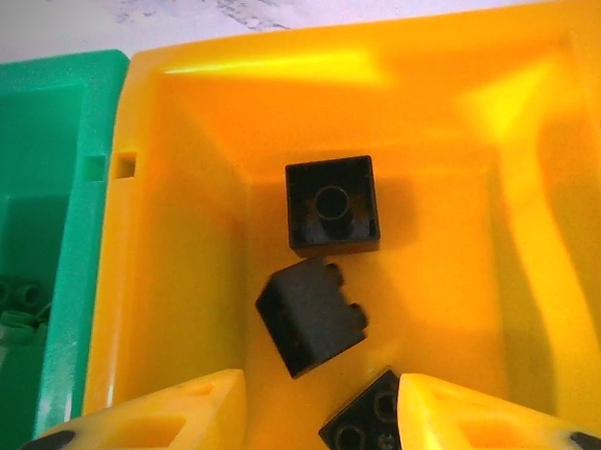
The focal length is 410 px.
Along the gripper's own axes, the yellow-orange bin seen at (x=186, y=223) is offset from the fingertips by 3.9 centimetres left, 2.7 centimetres up and 3.6 centimetres forward.
